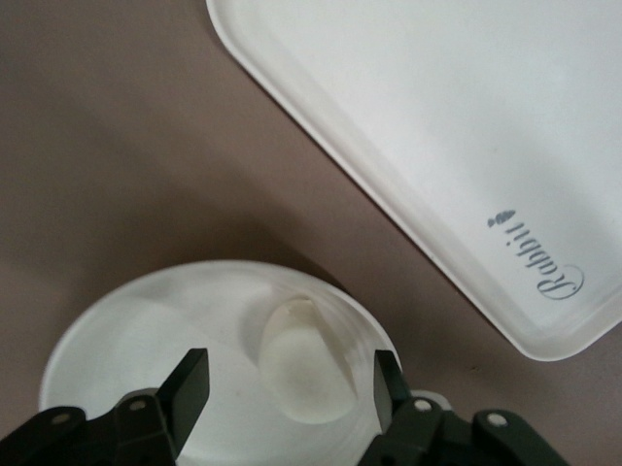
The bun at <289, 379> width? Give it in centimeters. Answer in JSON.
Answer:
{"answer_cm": 4.1}
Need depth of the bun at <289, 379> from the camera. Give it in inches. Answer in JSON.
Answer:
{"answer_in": 8.1}
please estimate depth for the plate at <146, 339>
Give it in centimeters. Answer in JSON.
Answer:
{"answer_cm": 20.8}
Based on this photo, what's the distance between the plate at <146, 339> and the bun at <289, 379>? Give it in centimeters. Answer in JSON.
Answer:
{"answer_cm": 8.2}
